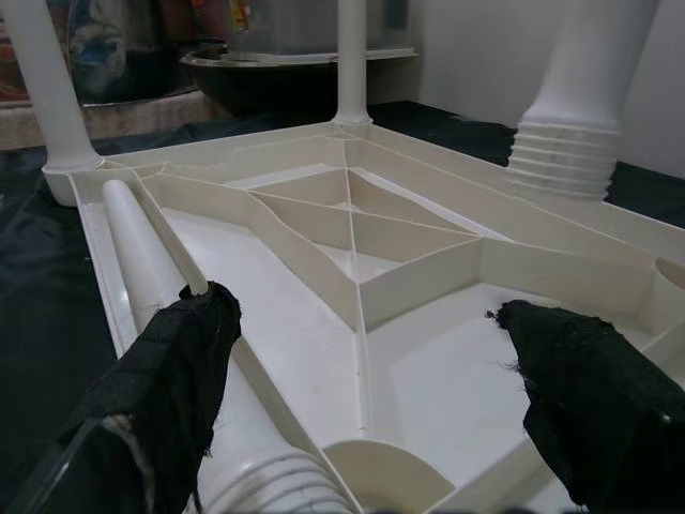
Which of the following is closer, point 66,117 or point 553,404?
point 553,404

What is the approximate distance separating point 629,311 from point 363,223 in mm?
180

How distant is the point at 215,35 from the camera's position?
3.247ft

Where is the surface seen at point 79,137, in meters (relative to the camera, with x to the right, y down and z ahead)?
(-0.248, -0.109, 0.402)

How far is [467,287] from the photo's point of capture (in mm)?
293

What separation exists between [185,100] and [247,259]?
0.746m

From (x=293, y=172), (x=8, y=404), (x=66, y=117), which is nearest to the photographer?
(x=8, y=404)

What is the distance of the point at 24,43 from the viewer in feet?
1.159

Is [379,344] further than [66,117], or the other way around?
[66,117]

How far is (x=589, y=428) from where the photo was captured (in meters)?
0.072

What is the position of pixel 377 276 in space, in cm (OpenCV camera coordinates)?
(1.8, 1.3, 25.0)

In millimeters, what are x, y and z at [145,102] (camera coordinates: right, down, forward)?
(-416, -314, 891)

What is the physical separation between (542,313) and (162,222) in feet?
0.953

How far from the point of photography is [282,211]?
350mm

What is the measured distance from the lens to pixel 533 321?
93 millimetres

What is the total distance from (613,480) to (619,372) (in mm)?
17

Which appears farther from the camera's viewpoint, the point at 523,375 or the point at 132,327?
the point at 132,327

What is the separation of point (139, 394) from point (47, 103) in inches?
16.57

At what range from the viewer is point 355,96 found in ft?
1.759

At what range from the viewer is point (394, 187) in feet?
1.445

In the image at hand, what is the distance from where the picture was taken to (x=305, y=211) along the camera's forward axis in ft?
1.119

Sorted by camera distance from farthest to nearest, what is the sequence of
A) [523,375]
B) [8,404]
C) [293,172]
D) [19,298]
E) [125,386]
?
[293,172], [19,298], [8,404], [523,375], [125,386]
